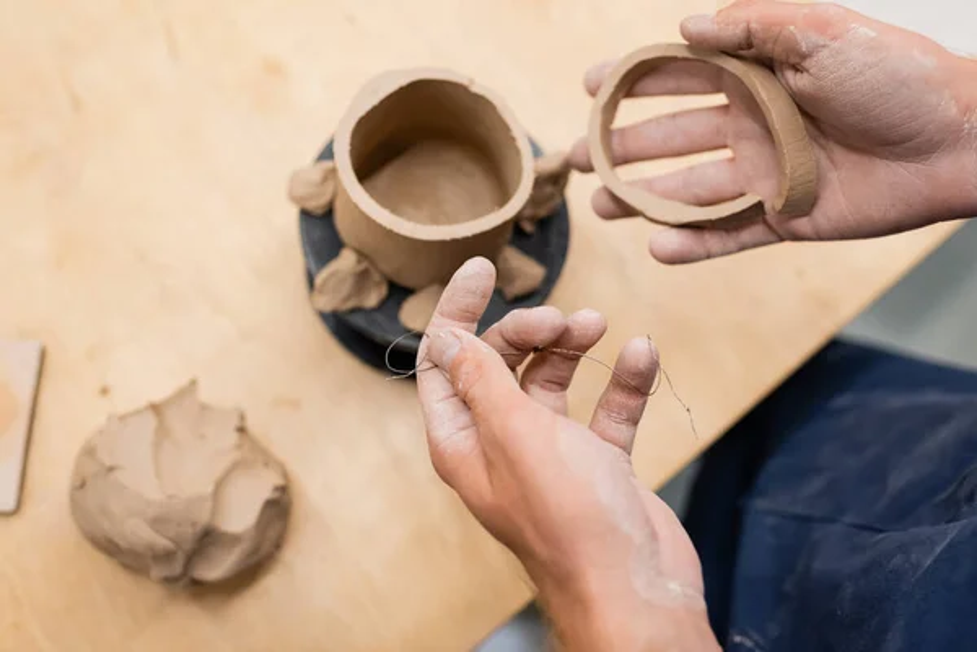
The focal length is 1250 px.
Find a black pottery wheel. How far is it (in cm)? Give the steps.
Position in the image: (386, 321)
Edges: (311, 286), (565, 259)
Span in pixels = sqrt((565 - 311)^2 + (286 - 259)^2) = 255 px
Actual span ≈ 11.6 cm
Depth = focal length * actual span / span in pixels = 1250 * 11.6 / 255 = 56.9 cm
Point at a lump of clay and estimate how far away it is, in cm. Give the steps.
Position in the image: (181, 493)
Edges: (75, 468), (287, 515)
Span in pixels = sqrt((287 - 75)^2 + (515 - 468)^2) = 217 px
Actual span ≈ 9.1 cm
Depth = focal length * actual span / span in pixels = 1250 * 9.1 / 217 = 52.4 cm
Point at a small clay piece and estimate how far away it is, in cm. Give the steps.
Position in the image: (771, 108)
Edges: (593, 108), (816, 171)
Span in pixels = sqrt((816 - 593)^2 + (171 - 108)^2) = 232 px
Actual span ≈ 10.1 cm
Depth = focal length * actual span / span in pixels = 1250 * 10.1 / 232 = 54.4 cm
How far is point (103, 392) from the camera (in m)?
0.56
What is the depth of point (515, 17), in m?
0.66
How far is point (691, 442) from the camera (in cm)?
58.4
